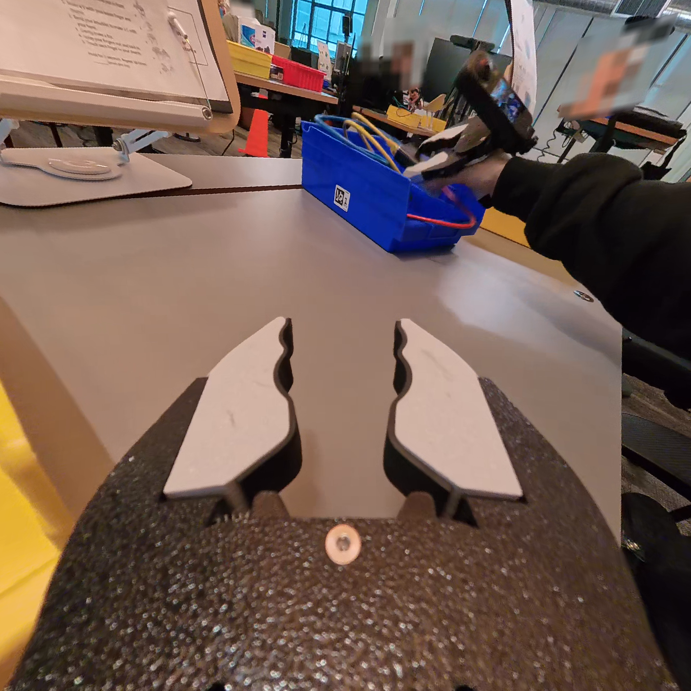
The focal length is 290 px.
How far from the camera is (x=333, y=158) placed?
0.47 m

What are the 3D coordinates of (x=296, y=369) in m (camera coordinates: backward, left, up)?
(-0.233, 0.039, -0.019)

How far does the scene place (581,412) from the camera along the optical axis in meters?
0.28

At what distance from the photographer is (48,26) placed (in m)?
0.25

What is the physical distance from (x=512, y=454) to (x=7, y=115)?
16.75 inches

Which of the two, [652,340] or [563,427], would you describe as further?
[652,340]

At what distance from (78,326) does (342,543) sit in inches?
10.09

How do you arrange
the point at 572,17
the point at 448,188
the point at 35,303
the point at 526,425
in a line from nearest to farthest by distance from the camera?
the point at 526,425 → the point at 35,303 → the point at 448,188 → the point at 572,17

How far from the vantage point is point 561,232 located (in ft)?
1.15

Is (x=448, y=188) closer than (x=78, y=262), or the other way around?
(x=78, y=262)

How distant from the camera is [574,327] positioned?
0.41 metres

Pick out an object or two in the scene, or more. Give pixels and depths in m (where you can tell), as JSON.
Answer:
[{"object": "white document stand", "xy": [93, 164], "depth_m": 0.388}, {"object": "grey table", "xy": [187, 280], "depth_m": 0.279}, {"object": "black sleeve", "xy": [598, 224], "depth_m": 0.327}, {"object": "red cord", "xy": [445, 223]}, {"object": "orange cone", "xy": [258, 130], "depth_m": 3.016}, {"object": "bin", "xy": [359, 179], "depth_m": 0.439}]

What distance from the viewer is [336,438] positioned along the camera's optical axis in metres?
0.20

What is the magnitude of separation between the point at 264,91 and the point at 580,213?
207.6 cm

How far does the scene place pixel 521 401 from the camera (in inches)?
10.65

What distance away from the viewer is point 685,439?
1.133 ft

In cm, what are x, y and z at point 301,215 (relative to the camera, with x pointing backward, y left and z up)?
(-46.9, 7.1, 21.1)

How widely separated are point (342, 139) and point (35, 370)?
1.548 feet
